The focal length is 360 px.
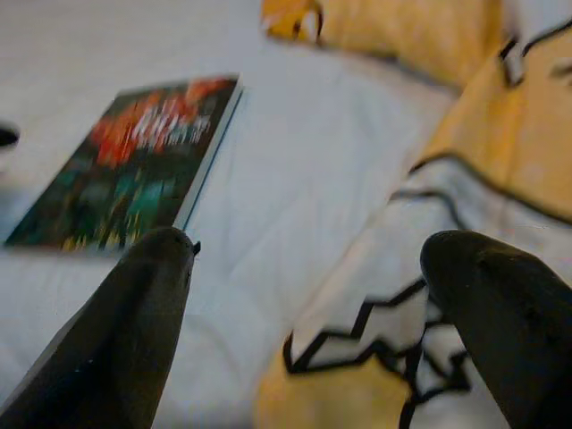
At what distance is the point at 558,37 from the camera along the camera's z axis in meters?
0.202

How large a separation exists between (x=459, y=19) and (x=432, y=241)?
25.0cm

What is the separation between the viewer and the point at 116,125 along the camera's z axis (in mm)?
341

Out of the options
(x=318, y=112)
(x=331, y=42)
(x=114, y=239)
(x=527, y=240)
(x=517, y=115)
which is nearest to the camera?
(x=527, y=240)

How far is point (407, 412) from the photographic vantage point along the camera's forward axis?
17.7 centimetres

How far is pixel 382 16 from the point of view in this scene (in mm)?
308

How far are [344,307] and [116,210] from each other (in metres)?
0.180

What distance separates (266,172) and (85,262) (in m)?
0.143

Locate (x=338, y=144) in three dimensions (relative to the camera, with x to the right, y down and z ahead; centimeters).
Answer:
(4.0, -5.3, 27.5)

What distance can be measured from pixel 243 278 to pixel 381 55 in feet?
0.796

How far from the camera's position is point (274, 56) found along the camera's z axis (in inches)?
15.39

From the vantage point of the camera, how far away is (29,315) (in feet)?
0.792

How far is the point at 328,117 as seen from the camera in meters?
0.298

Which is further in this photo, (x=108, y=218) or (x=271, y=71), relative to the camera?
(x=271, y=71)

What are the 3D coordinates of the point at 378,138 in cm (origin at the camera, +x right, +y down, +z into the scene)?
(7.0, -5.7, 27.0)

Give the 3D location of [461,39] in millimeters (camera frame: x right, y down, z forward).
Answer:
(130, -128, 264)

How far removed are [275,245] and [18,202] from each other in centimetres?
23.5

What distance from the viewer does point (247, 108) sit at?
334 millimetres

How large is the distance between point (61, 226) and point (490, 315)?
286 millimetres

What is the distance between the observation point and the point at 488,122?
21.5 centimetres

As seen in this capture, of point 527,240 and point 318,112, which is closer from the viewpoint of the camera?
point 527,240

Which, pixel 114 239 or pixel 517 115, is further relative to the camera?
pixel 114 239

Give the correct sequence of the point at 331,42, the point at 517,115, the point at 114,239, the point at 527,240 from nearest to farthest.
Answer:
1. the point at 527,240
2. the point at 517,115
3. the point at 114,239
4. the point at 331,42
